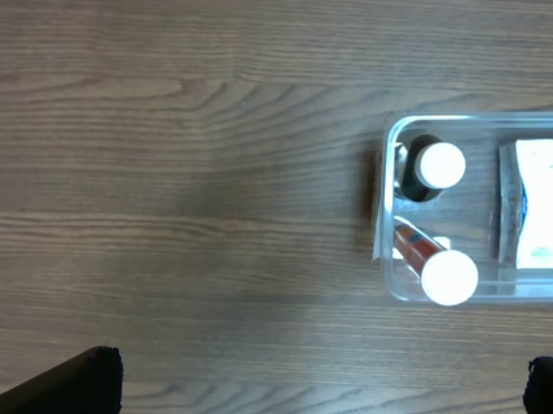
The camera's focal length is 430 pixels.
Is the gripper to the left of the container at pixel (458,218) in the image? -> yes
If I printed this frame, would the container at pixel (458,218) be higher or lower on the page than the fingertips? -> higher
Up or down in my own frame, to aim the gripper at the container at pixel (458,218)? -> down
